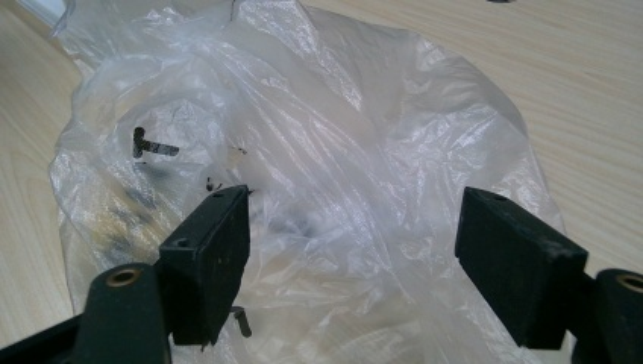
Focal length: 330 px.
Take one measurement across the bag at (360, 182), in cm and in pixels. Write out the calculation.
Physical size ≈ 25.0 cm
Endpoints: (52, 182), (545, 182)
Size in the image = 545 - 52 = 493 px
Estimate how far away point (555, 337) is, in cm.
6.8
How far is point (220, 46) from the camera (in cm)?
22.1
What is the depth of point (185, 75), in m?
0.221
